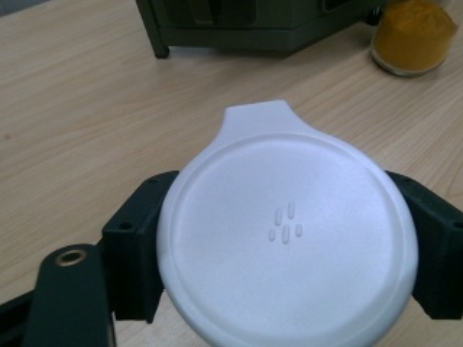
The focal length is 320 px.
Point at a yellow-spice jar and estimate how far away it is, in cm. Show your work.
Position in the image: (414, 33)
Edges: (380, 21), (446, 54)
Span in pixels = sqrt((446 - 380)^2 + (54 - 21)^2) = 74 px
Real span: about 8.6 cm
Distance from the camera = focal length * real span / span in pixels = 320 * 8.6 / 74 = 37.2 cm
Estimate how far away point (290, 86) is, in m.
0.400
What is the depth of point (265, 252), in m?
0.076
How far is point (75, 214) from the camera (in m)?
0.300
